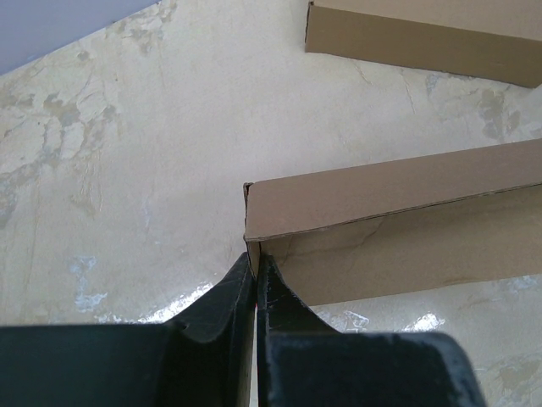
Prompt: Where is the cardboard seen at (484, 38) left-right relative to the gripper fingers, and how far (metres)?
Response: Right 0.210 m

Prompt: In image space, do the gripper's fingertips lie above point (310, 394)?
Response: Yes

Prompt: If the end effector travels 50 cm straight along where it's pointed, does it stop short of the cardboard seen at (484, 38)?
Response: No

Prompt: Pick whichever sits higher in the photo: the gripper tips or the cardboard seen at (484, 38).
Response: The cardboard seen at (484, 38)

